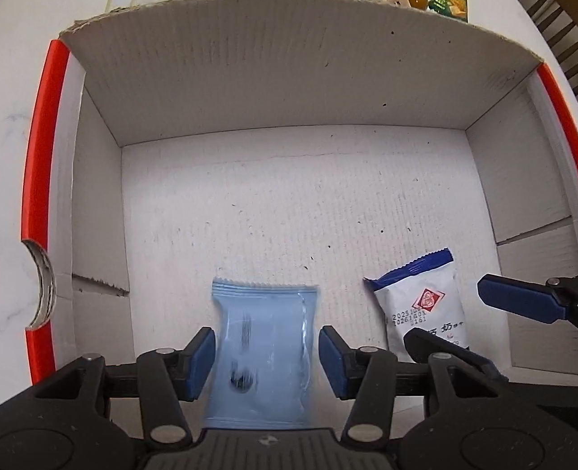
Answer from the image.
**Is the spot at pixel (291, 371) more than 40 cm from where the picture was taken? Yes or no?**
No.

